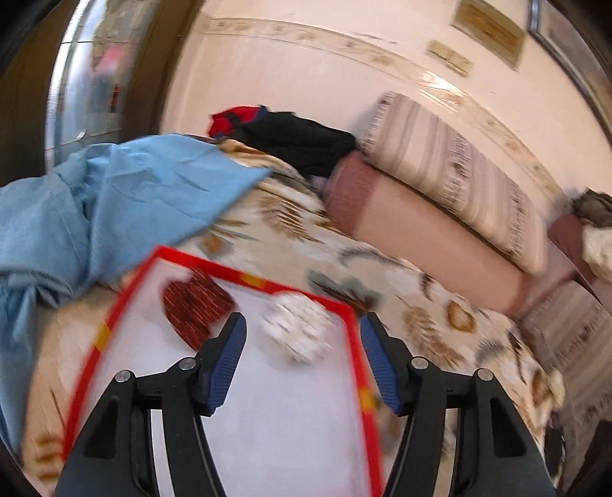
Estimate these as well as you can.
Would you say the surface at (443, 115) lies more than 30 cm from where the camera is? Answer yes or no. yes
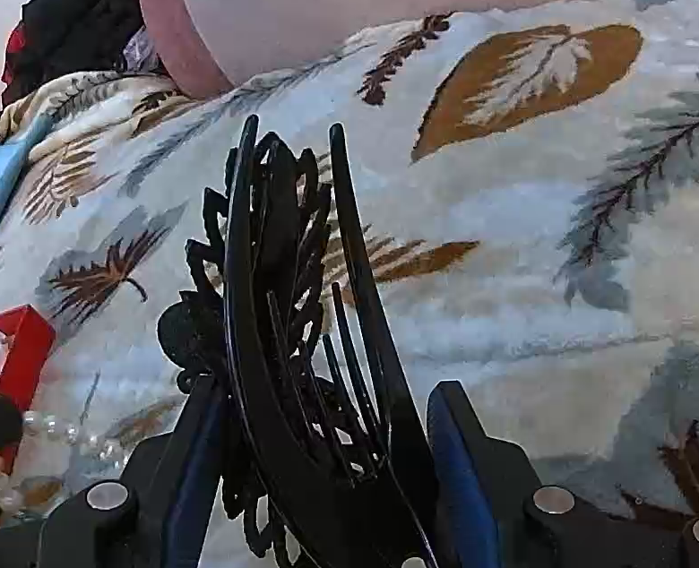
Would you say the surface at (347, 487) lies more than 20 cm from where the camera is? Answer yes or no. no
